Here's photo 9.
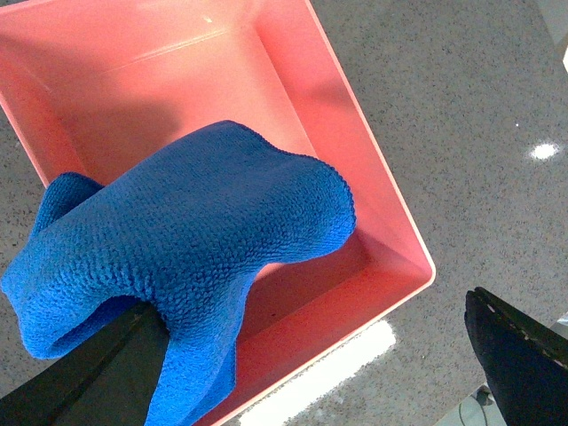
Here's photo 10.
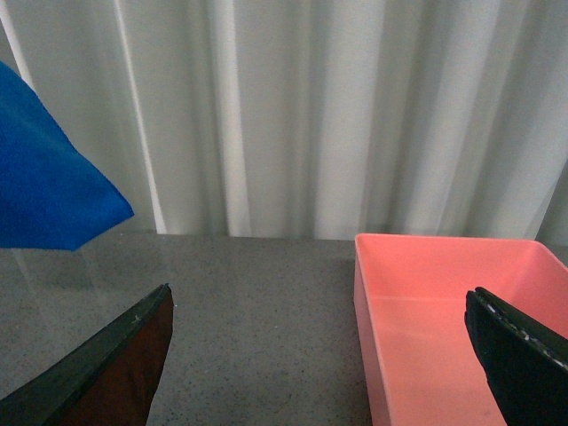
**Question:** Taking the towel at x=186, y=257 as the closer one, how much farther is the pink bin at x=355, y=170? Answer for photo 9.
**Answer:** 23.5 cm

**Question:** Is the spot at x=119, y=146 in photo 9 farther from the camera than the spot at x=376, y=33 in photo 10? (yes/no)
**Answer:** No

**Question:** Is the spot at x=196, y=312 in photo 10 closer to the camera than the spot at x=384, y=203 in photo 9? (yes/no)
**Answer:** No

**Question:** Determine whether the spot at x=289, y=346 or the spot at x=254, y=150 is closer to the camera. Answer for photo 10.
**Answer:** The spot at x=289, y=346

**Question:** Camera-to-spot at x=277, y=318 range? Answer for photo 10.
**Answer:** 49.6 cm

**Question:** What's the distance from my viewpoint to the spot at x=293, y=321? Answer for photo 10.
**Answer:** 49.1 cm

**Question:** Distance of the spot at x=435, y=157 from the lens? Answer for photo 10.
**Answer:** 57.7 cm

